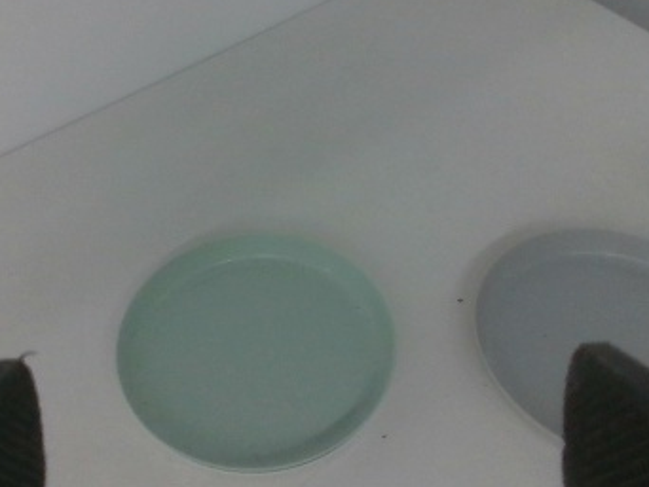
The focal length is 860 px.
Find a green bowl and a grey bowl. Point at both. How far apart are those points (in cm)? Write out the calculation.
Green bowl: pixel (257, 351), depth: about 58.9 cm
Grey bowl: pixel (617, 319), depth: about 60.2 cm
Gap across the image: about 25.2 cm
Depth gap = 60.2 - 58.9 = 1.3 cm
Straight-line distance = sqrt(gap across the image^2 + depth gap^2) = sqrt(25.2^2 + 1.3^2) = 25.2 cm
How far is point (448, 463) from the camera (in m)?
0.534
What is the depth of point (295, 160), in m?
0.718
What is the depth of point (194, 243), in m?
0.660
